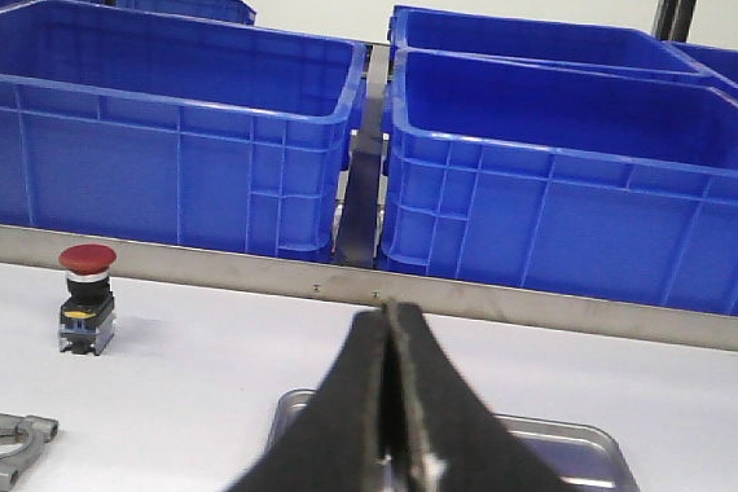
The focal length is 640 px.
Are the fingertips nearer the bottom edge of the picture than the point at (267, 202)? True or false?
true
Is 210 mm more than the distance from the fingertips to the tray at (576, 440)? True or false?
false
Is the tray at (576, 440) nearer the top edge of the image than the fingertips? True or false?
false
